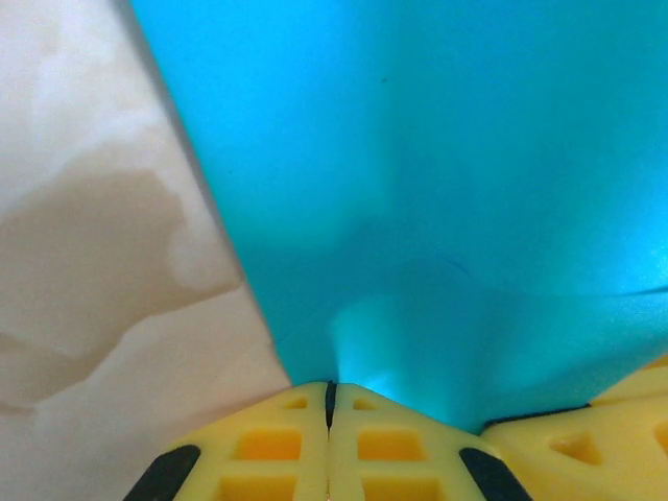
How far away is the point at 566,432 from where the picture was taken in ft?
0.20

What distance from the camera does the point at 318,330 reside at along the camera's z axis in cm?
8.2

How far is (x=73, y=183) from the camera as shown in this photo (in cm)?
5.1

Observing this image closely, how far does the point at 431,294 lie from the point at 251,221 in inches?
1.49

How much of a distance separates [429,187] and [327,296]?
0.091 feet

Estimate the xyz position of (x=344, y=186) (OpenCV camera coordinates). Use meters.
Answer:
(0.003, -0.012, 0.070)

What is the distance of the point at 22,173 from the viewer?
4.8 cm

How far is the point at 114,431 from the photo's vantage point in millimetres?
67

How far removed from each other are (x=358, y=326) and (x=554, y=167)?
0.05 metres

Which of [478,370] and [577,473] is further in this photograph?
[478,370]

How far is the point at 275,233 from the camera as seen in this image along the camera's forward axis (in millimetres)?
69

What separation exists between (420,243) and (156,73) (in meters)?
0.05

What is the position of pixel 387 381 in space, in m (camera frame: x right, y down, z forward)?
(0.013, 0.027, 0.088)

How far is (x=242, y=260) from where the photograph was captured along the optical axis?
2.71 inches

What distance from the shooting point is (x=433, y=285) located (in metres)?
0.08

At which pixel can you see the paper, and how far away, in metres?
(438,157), 0.071 metres

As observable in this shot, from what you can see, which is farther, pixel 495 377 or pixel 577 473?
pixel 495 377
